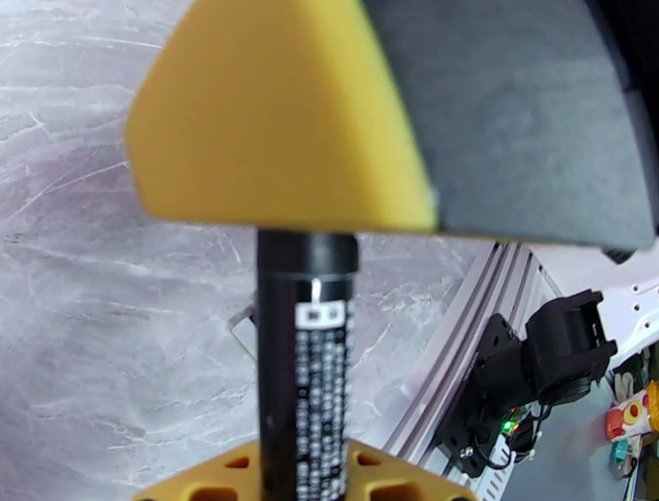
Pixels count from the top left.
1. How far off is the slim black marker pen at (x=307, y=376) from whoever took this picture in meters? Return JSON.
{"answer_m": 0.055}
2. hey which is further back, pixel (x=468, y=301) or pixel (x=410, y=139)
Return JSON.
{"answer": "pixel (x=468, y=301)"}
3. How far apart are the slim black marker pen at (x=307, y=376) and pixel (x=410, y=139) in real space, point to point in meters? Return JSON.
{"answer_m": 0.037}
4. Estimate the camera's range to pixel (x=458, y=354). (Unit: meters) Return JSON.
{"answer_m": 0.389}
5. Estimate how far from the lens pixel (x=144, y=329) is. (Unit: meters) Return JSON.
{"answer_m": 0.241}
6. Calculate the distance from pixel (x=144, y=329) to pixel (x=525, y=461). (Unit: meters) Return JSON.
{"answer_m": 0.409}
7. Estimate the distance between the camera and pixel (x=525, y=461). (Unit: meters) Return JSON.
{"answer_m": 0.362}
8. nearer the camera? pixel (x=408, y=421) or pixel (x=75, y=236)
Return JSON.
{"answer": "pixel (x=75, y=236)"}
